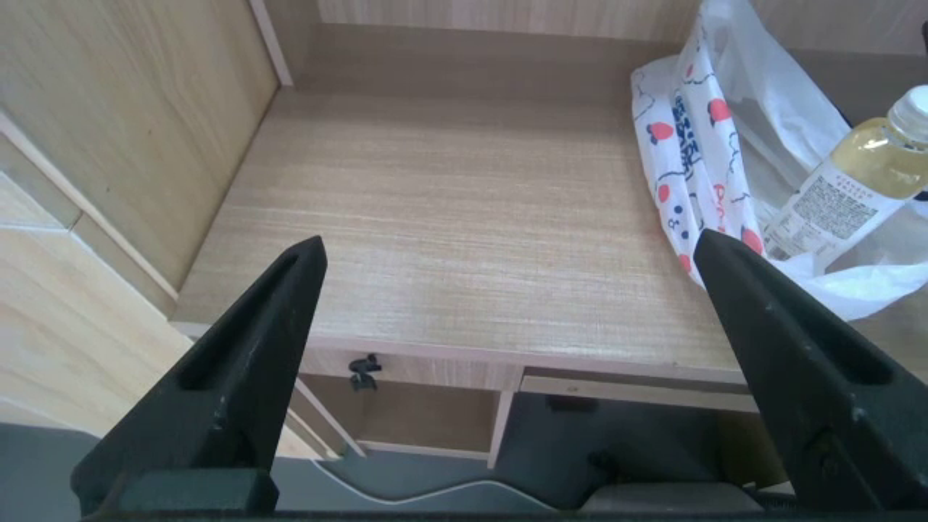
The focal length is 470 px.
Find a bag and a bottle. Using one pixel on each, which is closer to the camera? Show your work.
Bag: at (703, 129), depth: about 43.5 cm
Bottle: at (872, 174), depth: about 34.0 cm
Comparison: 34.0 < 43.5
Closer: bottle
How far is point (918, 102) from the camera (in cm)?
31.3
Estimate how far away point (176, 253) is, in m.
0.420
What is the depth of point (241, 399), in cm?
8.2
